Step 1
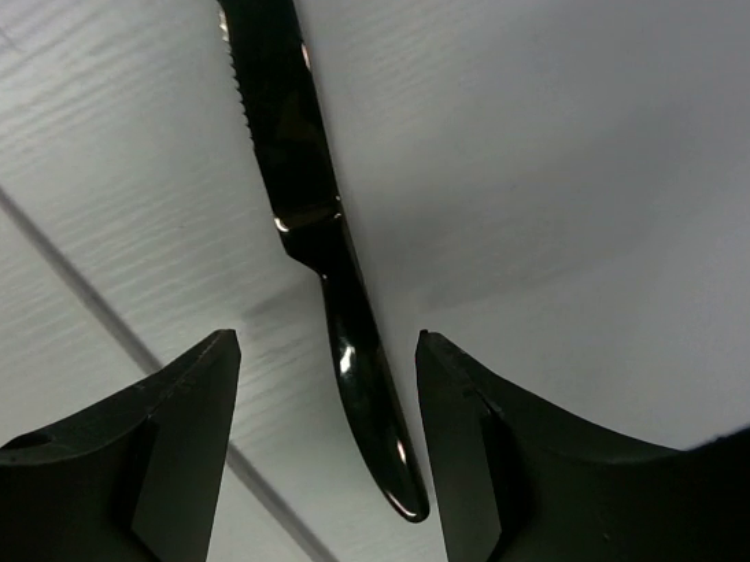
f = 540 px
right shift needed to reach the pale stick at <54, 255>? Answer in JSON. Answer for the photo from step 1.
{"result": false}

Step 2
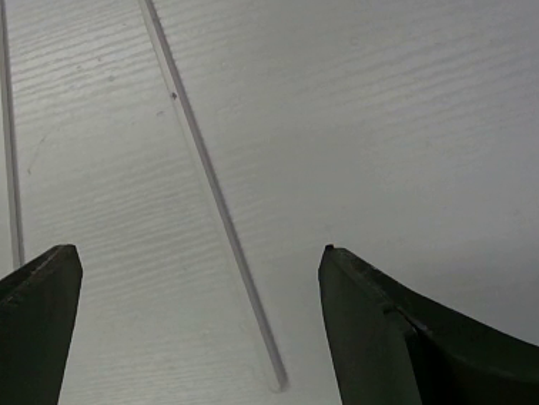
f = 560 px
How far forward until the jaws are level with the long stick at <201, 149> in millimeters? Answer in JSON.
{"result_mm": 99}

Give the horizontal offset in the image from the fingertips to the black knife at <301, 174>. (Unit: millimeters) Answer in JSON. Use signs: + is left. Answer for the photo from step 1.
{"left_mm": 6}

